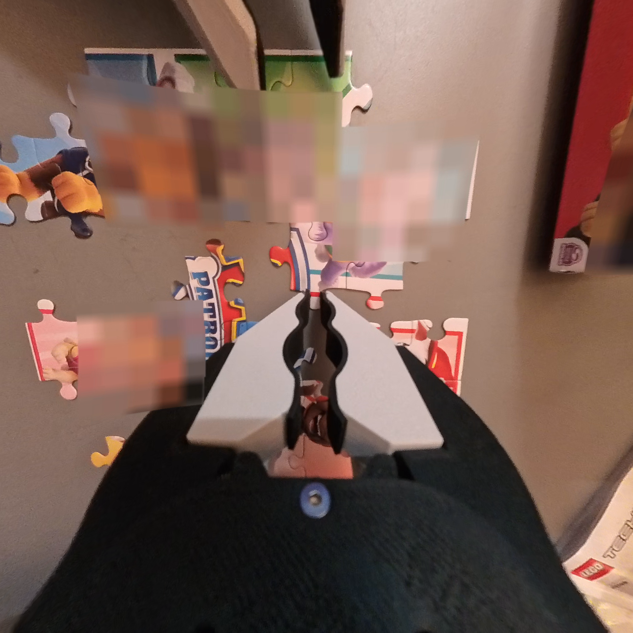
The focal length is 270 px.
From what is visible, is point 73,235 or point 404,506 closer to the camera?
point 404,506

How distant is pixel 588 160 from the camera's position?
0.119 metres

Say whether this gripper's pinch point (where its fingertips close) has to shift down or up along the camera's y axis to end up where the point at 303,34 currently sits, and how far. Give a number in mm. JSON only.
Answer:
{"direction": "up", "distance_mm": 122}

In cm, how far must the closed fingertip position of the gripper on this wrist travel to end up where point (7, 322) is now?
18.7

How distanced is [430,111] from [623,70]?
7.1cm

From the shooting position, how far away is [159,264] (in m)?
0.153

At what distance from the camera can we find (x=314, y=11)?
10.6 centimetres

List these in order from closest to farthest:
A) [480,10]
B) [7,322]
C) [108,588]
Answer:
[108,588] → [480,10] → [7,322]

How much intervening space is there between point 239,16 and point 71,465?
261 millimetres

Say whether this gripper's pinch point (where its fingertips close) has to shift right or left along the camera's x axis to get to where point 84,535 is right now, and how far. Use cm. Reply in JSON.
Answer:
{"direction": "left", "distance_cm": 4.2}

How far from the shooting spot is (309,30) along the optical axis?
0.420ft

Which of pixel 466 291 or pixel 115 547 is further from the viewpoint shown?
pixel 466 291

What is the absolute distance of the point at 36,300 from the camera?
157 mm

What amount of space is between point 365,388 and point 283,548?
0.139 ft

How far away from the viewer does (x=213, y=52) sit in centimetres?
9.2

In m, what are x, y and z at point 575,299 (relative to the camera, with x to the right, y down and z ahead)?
(0.153, -0.010, 0.156)

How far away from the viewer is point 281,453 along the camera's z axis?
7.02 inches

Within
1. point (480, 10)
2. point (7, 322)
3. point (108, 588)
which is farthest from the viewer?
point (7, 322)

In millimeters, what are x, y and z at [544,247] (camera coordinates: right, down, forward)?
(129, -39, 150)

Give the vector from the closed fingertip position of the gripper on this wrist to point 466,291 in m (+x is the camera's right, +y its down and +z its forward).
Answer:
(0.088, 0.000, 0.003)

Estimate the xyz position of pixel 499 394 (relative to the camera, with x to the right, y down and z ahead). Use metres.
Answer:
(0.117, 0.050, 0.169)

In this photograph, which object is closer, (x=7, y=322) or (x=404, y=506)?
(x=404, y=506)

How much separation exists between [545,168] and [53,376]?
311 mm

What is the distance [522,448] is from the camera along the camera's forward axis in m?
0.178

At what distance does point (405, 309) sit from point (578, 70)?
14.3 cm

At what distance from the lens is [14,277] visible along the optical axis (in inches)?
6.05

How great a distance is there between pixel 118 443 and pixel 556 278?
292mm
